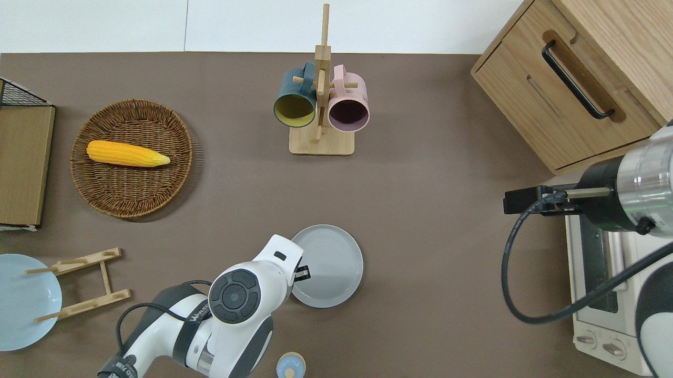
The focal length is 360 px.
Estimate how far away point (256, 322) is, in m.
0.500
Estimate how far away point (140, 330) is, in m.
0.496
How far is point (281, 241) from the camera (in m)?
0.643
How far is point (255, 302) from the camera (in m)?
0.480
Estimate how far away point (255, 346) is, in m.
0.512
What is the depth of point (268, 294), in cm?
50.3
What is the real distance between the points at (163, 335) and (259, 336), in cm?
13.1
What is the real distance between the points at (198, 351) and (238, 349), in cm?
5.7
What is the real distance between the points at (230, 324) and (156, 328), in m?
0.116
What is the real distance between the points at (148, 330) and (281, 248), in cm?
23.0
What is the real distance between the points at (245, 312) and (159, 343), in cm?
14.2
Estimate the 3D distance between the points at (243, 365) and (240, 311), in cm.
8.9
